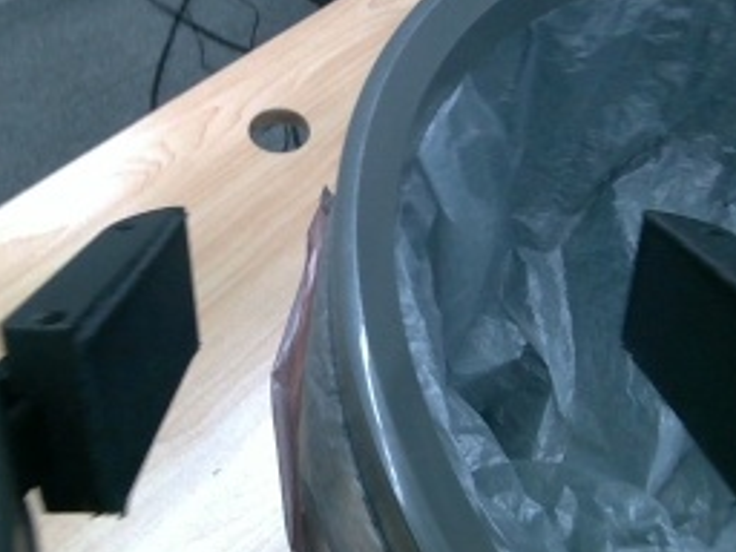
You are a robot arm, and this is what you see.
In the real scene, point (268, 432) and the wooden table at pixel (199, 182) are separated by 201 mm, point to point.
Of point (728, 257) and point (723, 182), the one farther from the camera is point (723, 182).
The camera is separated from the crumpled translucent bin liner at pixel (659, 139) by 234 mm.
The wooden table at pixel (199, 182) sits 469 mm from the camera.
